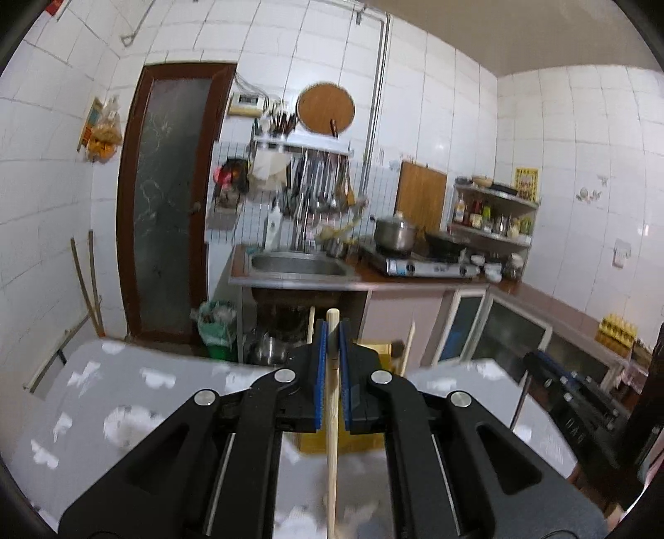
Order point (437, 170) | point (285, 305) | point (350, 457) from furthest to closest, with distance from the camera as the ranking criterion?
point (437, 170) → point (285, 305) → point (350, 457)

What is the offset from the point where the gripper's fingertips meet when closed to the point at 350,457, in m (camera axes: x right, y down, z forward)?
(0.028, 0.263, 0.182)

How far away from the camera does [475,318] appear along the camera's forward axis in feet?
4.923

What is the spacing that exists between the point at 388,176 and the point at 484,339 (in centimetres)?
128.4

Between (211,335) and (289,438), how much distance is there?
3.252ft

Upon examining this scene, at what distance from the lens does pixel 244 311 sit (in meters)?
1.360

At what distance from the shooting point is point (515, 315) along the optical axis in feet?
4.076

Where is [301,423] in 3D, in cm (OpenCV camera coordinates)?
(-0.9, 4.6, 6.3)

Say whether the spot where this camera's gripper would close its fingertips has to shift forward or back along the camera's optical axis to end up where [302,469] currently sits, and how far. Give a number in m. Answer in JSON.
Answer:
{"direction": "forward", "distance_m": 0.148}

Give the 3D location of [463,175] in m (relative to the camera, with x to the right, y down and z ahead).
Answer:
(1.088, -0.734, 1.833)

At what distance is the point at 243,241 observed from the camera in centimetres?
146.4

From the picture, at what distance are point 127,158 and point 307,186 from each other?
3.820 ft

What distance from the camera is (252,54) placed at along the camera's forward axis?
3.669 ft

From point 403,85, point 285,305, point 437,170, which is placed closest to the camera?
point 285,305

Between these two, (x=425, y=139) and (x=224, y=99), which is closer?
(x=224, y=99)

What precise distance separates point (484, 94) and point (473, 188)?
1.079 meters

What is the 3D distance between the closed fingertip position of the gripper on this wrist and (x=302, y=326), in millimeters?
1321

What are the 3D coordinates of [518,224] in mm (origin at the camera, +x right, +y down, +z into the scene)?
(1462, -313, 1615)

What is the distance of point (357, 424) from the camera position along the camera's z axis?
64mm

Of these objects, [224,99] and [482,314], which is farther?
[482,314]

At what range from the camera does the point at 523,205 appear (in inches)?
62.13

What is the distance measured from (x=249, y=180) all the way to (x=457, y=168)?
5.171 feet

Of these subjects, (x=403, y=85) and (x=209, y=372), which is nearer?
(x=209, y=372)

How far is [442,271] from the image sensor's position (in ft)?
4.435

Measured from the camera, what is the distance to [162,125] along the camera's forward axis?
1106 millimetres

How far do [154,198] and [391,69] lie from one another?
70.50 inches

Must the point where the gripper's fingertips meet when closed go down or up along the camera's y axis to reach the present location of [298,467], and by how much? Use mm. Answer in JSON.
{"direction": "down", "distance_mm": 258}
